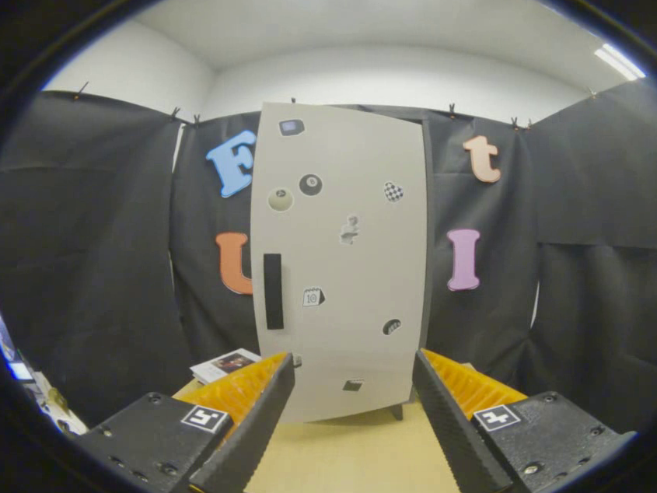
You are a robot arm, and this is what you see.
(1) i need the depth for the small printed booklet at (225,363)
Solution: approx. 0.753 metres
(2) So how far away from us is the point at (204,358) in this picture?
Solution: approx. 1.047 metres
(3) camera to the point at (221,347) distance pls
Solution: approx. 1.055 metres
(4) So how far away from us is the point at (525,256) in this picture?
Solution: approx. 0.932 metres
(5) Determine whether the point at (508,178) or the point at (232,105) is closer to the camera.
Solution: the point at (508,178)
(6) Checking: how far is the point at (451,180) from my camera right now?
Solution: approx. 1.028 metres
